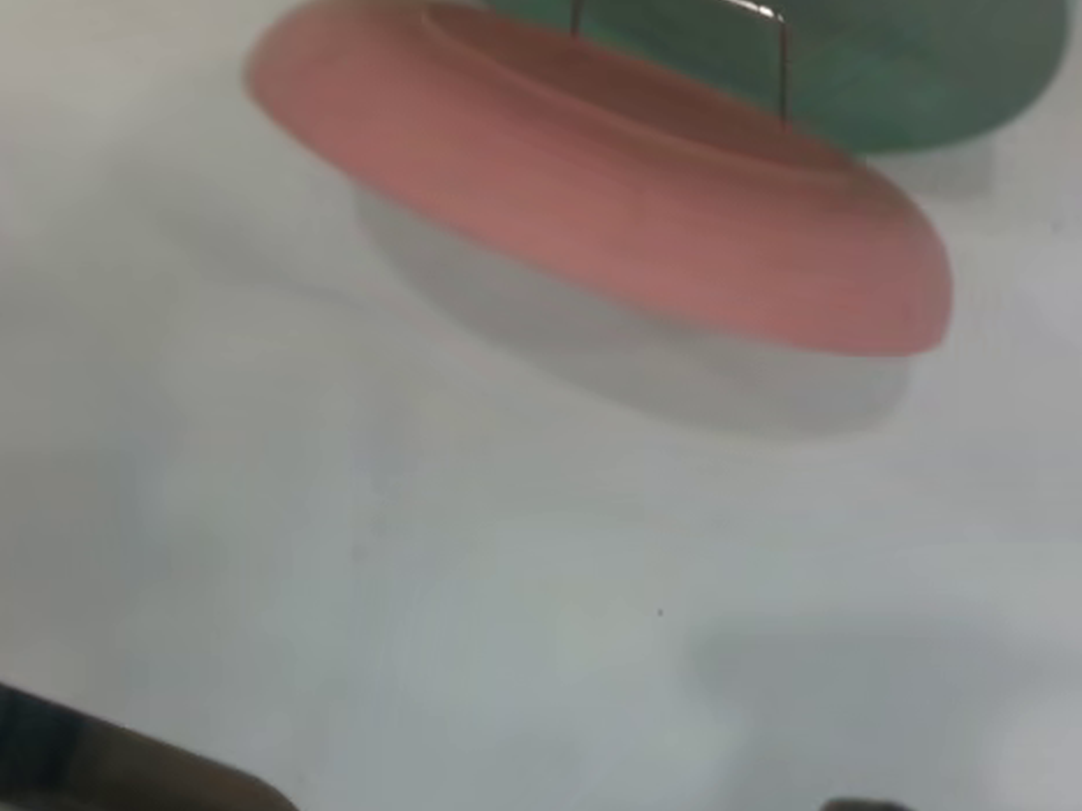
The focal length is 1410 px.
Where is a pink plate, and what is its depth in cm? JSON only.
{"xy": [585, 161], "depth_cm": 31.2}
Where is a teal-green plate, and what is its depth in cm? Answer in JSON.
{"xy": [900, 68], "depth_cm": 41.8}
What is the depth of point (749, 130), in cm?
36.1
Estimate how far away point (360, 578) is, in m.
0.49
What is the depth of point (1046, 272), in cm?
47.6
